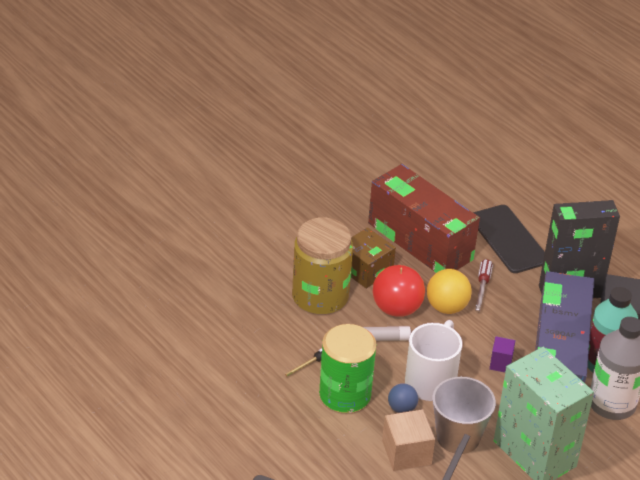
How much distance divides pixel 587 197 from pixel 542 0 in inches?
22.45

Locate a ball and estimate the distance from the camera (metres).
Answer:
[449, 291], 2.426 metres

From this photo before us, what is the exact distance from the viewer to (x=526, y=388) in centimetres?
216.7

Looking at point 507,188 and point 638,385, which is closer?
point 638,385

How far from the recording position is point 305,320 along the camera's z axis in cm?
244.7

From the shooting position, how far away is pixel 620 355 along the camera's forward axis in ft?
7.399

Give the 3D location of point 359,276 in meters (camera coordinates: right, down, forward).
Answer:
(0.060, 0.055, 2.501)

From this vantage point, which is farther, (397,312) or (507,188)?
(507,188)

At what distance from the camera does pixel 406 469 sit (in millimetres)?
2243

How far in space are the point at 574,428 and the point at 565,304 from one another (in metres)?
0.266

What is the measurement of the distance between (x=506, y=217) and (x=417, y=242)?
0.178m

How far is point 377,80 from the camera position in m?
2.899

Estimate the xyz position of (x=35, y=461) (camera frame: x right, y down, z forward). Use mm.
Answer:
(-384, 299, 2224)

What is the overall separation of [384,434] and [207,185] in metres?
0.604

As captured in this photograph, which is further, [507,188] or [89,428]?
[507,188]

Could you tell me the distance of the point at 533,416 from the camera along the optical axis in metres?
2.179

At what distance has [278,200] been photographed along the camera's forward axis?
2.647 metres

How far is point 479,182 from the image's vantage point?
270.3 centimetres

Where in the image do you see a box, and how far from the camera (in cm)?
[423, 219], 249.9 cm
